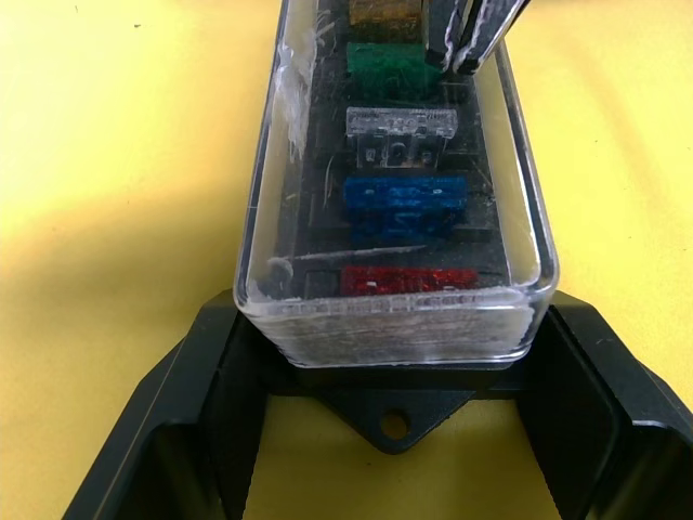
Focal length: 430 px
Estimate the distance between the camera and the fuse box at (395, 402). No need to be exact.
It's about 0.08 m away.

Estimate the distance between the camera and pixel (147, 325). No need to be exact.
It's about 0.10 m away.

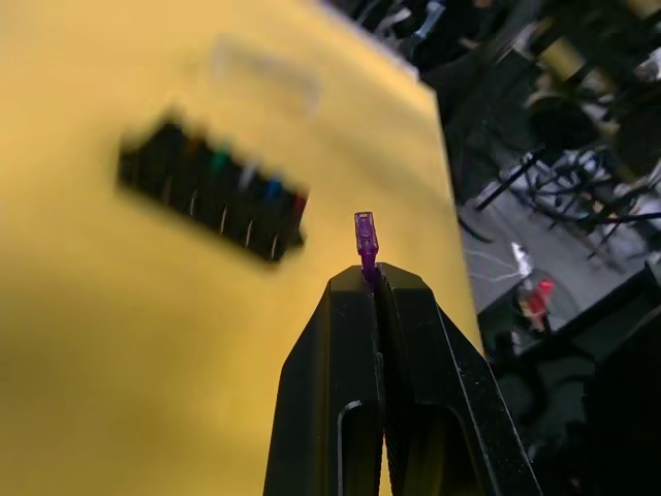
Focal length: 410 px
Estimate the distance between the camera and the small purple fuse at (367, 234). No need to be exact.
It's about 0.10 m away.

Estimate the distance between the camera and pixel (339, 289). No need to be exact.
It's about 0.08 m away.

